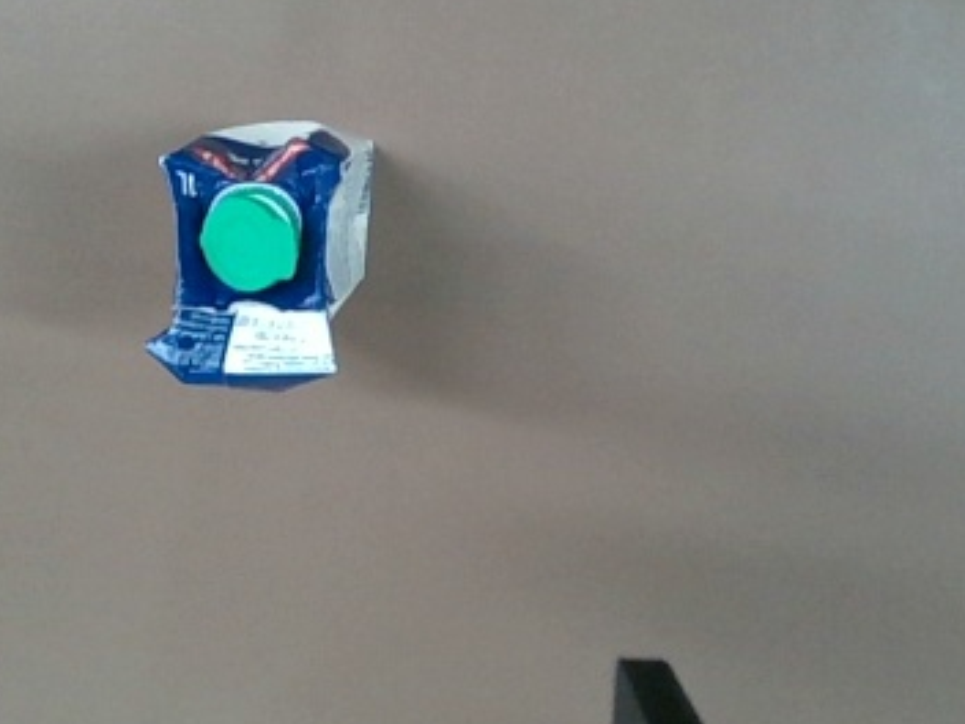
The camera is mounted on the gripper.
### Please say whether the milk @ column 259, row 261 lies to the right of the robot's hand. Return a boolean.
false

